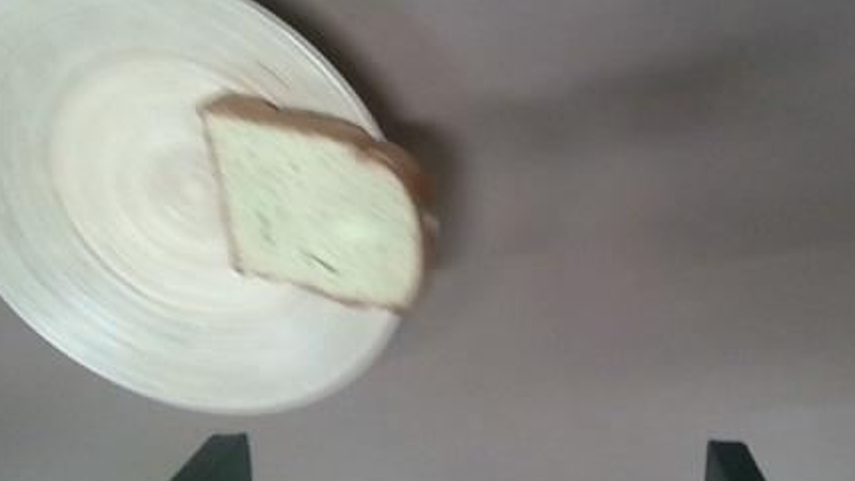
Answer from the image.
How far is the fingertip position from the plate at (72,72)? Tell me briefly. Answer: Something like 40.8cm.
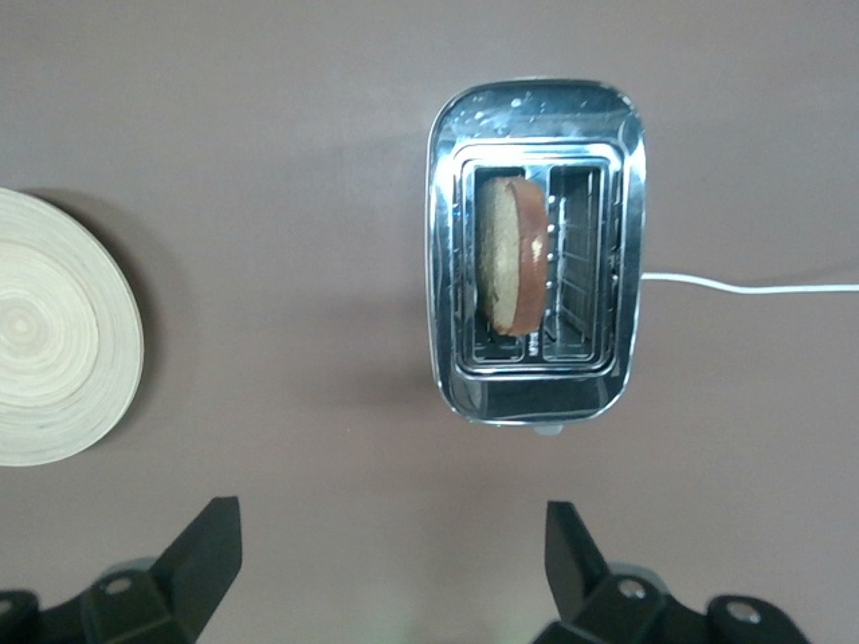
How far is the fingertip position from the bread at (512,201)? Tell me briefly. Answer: Something like 22.2cm.
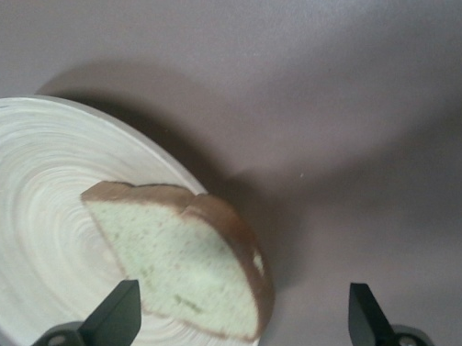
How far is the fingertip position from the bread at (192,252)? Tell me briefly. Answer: Something like 6.8cm.
